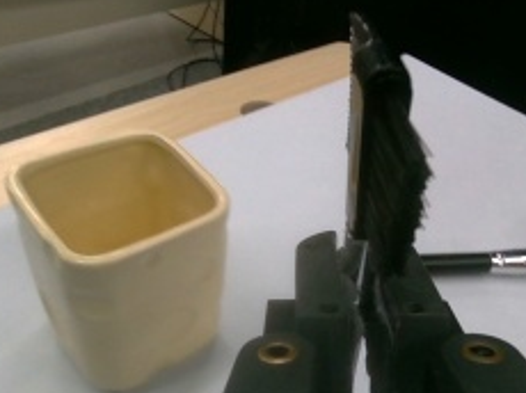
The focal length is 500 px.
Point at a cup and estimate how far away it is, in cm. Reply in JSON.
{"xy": [122, 252], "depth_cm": 19.9}
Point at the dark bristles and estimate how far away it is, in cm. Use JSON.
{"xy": [385, 163], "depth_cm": 8.0}
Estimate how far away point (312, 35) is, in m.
1.50
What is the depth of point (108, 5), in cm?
152.1
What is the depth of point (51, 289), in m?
0.23
